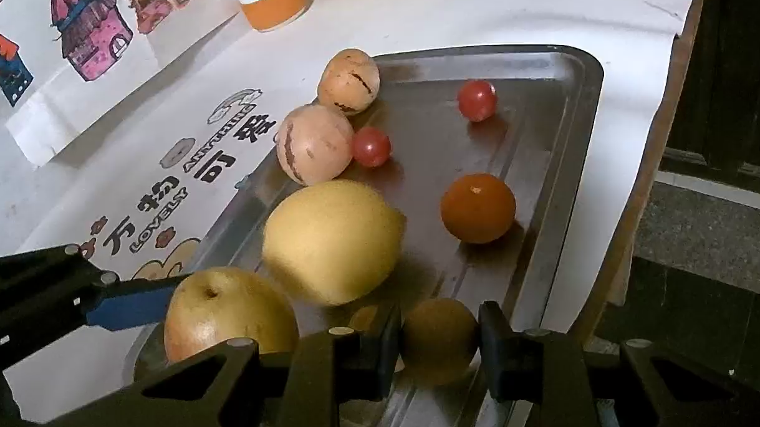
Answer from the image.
Query: Would the brown fruit at [477, 203] turn out too wide for fingers spreading to 0.014 metres?
Result: Yes
Query: Is it left or right that the dented steel tray at [535, 139] needs to move in order to be horizontally centred in the image?
Result: Left
Query: Horizontally in the photo, is the path from the dented steel tray at [535, 139] to the round yellow fruit at [331, 237] to the right or to the left?
Result: Left
Query: Left or right: which way does the brown fruit at [477, 203] travel to reach the round yellow fruit at [331, 237] in this shot?
Result: Left
Query: Relative to the photo, should the round yellow fruit at [331, 237] be pushed down or up so it arrives at the dented steel tray at [535, 139]?
Result: Up
